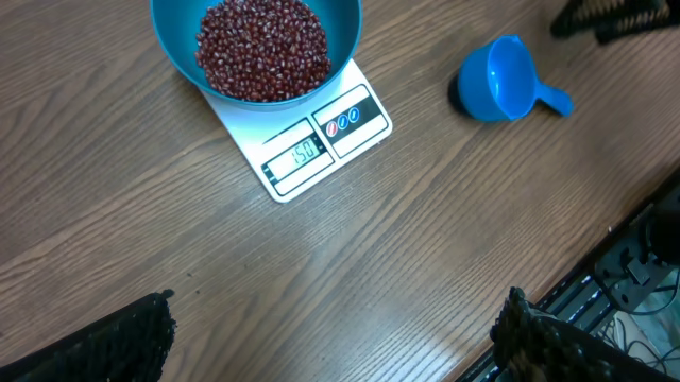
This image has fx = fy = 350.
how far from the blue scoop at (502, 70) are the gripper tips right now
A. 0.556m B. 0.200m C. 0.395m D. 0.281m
C.
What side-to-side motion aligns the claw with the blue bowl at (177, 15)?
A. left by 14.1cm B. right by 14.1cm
A.
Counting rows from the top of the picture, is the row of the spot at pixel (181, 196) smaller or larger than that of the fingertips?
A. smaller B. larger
A.
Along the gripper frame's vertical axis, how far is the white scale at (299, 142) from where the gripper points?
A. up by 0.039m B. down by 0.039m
B.
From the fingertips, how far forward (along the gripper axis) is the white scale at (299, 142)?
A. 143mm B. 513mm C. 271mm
C.
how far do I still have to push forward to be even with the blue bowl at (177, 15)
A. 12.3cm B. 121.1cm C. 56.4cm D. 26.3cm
D.
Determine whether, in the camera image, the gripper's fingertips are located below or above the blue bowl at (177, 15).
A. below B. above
A.
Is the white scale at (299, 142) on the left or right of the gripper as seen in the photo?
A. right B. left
B.
